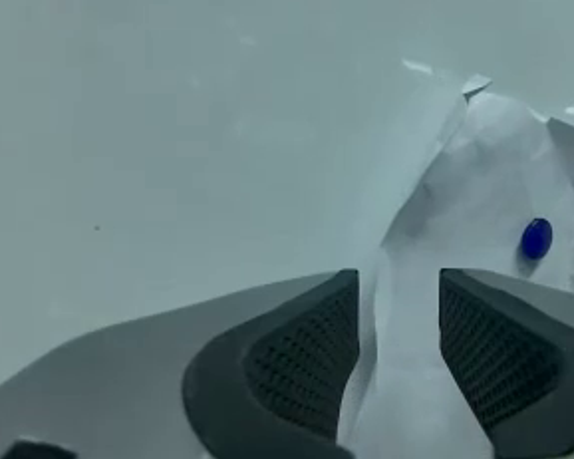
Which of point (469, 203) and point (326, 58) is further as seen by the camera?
point (469, 203)

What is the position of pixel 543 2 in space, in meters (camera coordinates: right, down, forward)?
(0.182, -0.161, 0.121)

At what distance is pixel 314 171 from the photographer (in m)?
0.138

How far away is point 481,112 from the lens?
0.448ft

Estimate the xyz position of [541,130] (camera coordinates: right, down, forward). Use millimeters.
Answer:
(165, -56, 143)

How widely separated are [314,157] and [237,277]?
64 millimetres

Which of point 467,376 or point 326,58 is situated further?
point 326,58

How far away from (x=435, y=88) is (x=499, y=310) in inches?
4.66

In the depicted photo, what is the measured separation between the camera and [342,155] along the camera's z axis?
138 millimetres

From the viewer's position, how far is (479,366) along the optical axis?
8.9 centimetres

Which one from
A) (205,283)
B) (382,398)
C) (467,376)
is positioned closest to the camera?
(467,376)

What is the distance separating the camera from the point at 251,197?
139 millimetres

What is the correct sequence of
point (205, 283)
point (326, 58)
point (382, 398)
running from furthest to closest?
point (382, 398), point (205, 283), point (326, 58)

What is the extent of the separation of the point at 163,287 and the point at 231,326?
72 millimetres

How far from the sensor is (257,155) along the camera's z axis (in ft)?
0.441

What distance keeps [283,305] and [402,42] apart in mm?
133

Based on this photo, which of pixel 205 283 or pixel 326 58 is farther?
pixel 205 283

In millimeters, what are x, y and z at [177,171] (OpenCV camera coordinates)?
(-47, -22, 133)

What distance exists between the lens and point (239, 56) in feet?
0.403

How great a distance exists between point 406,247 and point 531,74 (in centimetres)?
14.8

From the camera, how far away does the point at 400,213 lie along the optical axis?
0.147 m

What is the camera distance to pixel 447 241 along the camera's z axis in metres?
0.154

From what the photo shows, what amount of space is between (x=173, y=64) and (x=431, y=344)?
0.648ft
